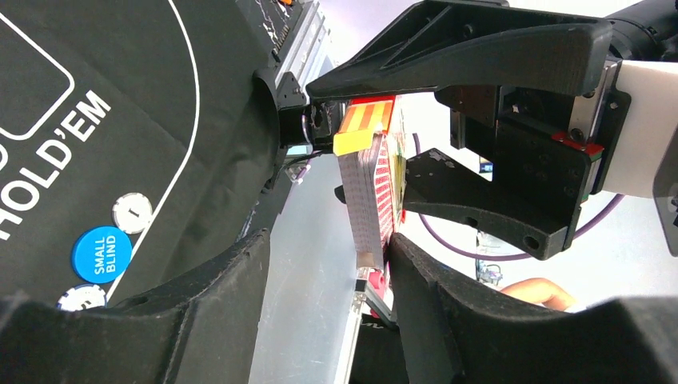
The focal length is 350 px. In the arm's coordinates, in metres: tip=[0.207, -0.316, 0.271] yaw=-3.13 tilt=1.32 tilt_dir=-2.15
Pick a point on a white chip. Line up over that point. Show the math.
White chip: at (85, 296)
Going straight down, the gripper lands at: (327, 236)
Error right in the picture: about 0.045 m (measured in the arm's xy plane; from this camera angle, the point appears left of the landing spot)
Error up in the picture: about -0.061 m
Picture right, in the arm's axes = (cos(yaw), sin(yaw)) = (cos(-3.13), sin(-3.13)) = (-1.000, -0.012)
Picture up, in the arm's axes = (-sin(yaw), cos(yaw)) = (0.012, -1.000)
Move = error right * picture right + error up * picture up = 0.045 * (-1.000, -0.012) + (-0.061) * (0.012, -1.000) = (-0.046, 0.060) m
New position = tip + move = (0.207, -0.316) + (-0.046, 0.060) = (0.161, -0.256) m
Length of the move = sqrt((-0.046)^2 + 0.060^2) = 0.076 m
Already lined up (within 0.02 m)? 0.076 >= 0.02, so no
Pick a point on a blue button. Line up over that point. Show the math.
Blue button: at (102, 250)
Going straight down, the gripper lands at: (327, 236)
Error right in the picture: about 0.056 m (measured in the arm's xy plane; from this camera angle, the point appears left of the landing spot)
Error up in the picture: about -0.022 m
Picture right, in the arm's axes = (cos(yaw), sin(yaw)) = (cos(-3.13), sin(-3.13)) = (-1.000, -0.012)
Picture up, in the arm's axes = (-sin(yaw), cos(yaw)) = (0.012, -1.000)
Move = error right * picture right + error up * picture up = 0.056 * (-1.000, -0.012) + (-0.022) * (0.012, -1.000) = (-0.056, 0.021) m
New position = tip + move = (0.207, -0.316) + (-0.056, 0.021) = (0.151, -0.295) m
Length of the move = sqrt((-0.056)^2 + 0.021^2) = 0.060 m
Already lined up (within 0.02 m)? 0.060 >= 0.02, so no
